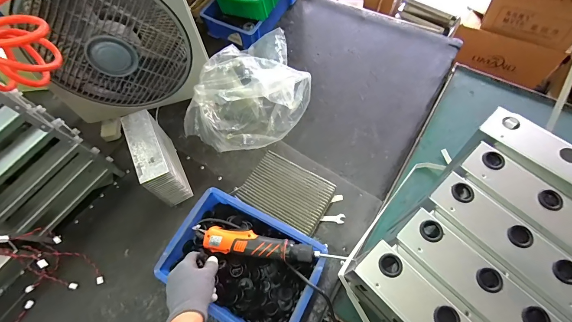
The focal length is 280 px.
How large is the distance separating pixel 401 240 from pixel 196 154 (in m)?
0.56

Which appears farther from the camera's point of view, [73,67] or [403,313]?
[73,67]

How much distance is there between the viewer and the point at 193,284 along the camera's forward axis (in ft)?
1.49

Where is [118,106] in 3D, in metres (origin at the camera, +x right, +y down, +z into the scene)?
(-0.441, -0.145, 0.730)

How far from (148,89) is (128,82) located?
0.05m

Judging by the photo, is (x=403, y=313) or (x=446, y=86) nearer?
(x=403, y=313)

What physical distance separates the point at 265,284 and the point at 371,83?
0.61 meters

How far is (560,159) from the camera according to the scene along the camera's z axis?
401mm

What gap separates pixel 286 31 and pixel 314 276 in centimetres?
75.4

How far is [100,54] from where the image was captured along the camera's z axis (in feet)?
1.96

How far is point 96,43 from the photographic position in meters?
0.58

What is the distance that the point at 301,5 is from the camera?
96.9cm

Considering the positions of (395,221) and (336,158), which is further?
(336,158)

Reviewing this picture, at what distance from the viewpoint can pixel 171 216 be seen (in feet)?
2.20

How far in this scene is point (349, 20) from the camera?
3.012 ft

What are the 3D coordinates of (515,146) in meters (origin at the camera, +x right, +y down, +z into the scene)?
(0.353, -0.022, 0.425)

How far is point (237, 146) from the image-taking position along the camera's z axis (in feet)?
2.31

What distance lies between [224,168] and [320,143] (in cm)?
26.3

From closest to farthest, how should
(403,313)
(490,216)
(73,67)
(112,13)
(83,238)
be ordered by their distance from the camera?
(403,313), (490,216), (112,13), (73,67), (83,238)

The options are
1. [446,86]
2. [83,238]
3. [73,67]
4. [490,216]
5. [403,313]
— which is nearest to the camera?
[403,313]

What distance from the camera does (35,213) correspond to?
59.9cm

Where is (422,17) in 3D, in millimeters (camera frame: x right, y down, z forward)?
(753, -791, 1522)

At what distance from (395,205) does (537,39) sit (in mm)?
1192
